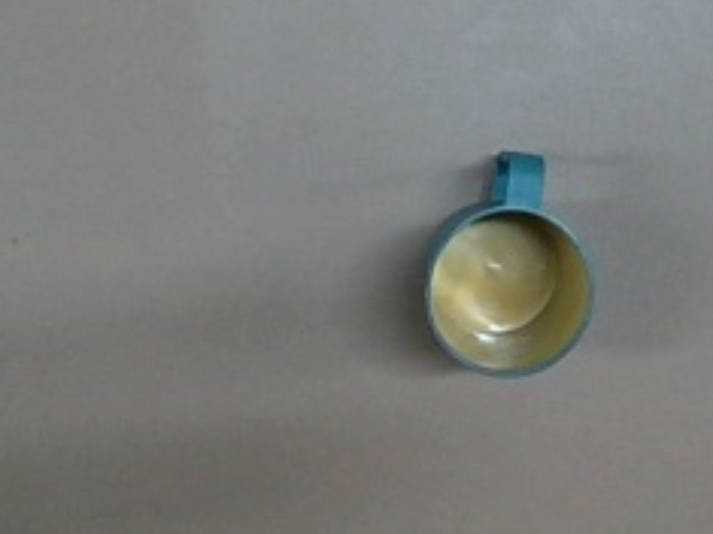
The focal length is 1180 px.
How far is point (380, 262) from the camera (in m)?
0.653
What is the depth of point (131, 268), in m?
0.647
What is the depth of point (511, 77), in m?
0.651
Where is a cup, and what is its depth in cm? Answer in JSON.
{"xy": [511, 283], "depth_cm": 64.5}
